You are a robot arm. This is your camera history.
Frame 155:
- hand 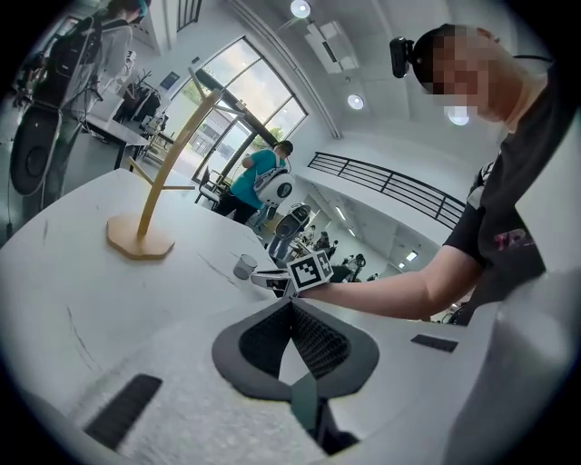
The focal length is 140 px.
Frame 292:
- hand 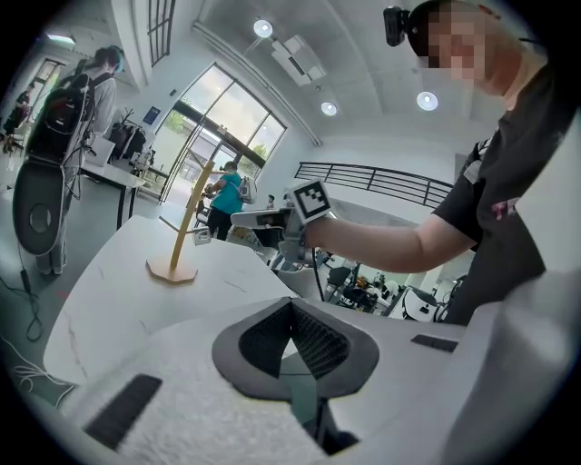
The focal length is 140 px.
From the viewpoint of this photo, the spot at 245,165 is 4.38 m away.
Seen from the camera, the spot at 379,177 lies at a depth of 3.35 m.
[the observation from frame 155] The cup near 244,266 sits 0.36 m from the camera.
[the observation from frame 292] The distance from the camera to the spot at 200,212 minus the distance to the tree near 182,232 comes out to 1.77 m.
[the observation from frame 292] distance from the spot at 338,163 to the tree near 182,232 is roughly 4.99 m
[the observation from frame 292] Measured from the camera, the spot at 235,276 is 0.51 m away.
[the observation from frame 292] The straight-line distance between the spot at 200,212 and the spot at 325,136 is 5.47 m.
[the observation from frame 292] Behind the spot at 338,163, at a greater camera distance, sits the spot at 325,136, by 0.65 m.
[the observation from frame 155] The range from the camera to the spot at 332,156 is 4.57 m.
